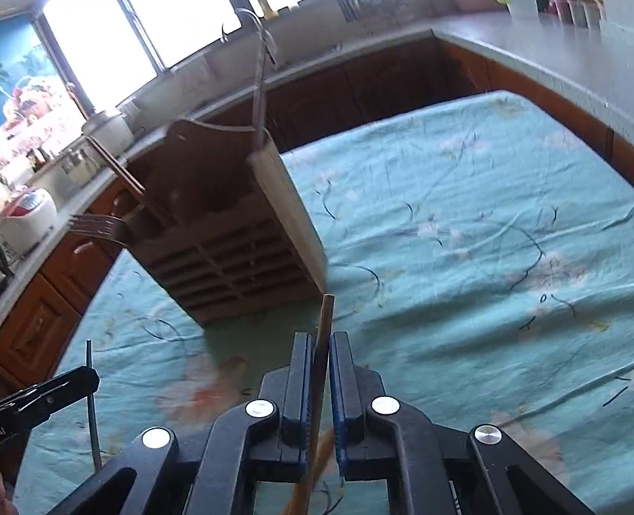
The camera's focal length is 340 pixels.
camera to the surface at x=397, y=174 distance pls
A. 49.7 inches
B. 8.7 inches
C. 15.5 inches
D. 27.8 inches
C.

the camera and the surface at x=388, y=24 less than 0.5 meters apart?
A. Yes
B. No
B.

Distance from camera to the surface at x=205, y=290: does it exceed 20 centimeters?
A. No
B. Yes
B.

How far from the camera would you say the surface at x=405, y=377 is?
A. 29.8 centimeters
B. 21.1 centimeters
B.

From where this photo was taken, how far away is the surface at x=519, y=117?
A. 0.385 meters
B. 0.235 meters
A.

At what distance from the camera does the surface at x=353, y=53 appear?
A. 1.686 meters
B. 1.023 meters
B.

